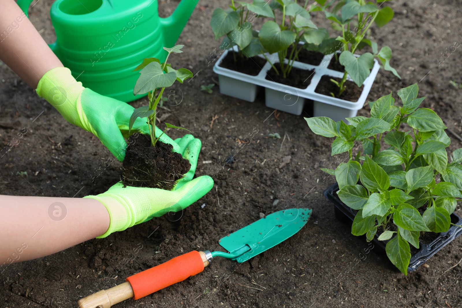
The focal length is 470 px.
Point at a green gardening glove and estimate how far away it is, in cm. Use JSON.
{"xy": [93, 110], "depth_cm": 54.6}
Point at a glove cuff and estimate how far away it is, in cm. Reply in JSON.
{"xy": [62, 93], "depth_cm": 55.8}
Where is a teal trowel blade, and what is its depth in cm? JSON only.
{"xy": [265, 233], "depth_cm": 53.4}
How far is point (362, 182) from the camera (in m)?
0.457
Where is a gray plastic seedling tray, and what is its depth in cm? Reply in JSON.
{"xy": [292, 93], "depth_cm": 65.3}
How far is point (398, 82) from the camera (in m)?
0.727
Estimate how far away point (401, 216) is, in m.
0.440
